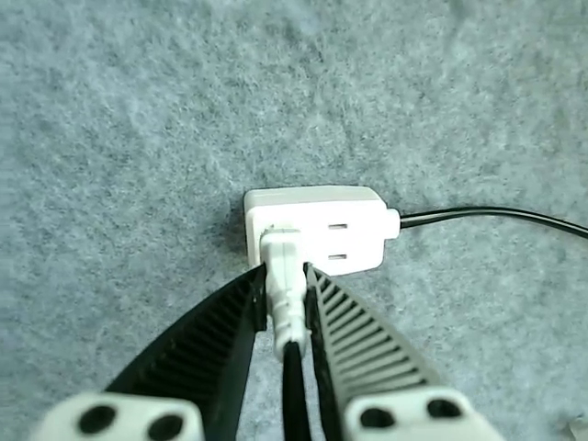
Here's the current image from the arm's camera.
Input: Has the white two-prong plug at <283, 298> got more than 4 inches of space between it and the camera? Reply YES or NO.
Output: YES
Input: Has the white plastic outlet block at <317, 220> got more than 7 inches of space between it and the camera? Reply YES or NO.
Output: NO
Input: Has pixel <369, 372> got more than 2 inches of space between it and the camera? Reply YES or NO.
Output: YES
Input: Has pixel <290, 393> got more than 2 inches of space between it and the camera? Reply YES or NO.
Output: YES
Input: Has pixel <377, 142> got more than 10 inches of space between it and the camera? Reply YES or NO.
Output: NO
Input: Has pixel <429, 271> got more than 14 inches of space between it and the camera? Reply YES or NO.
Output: NO
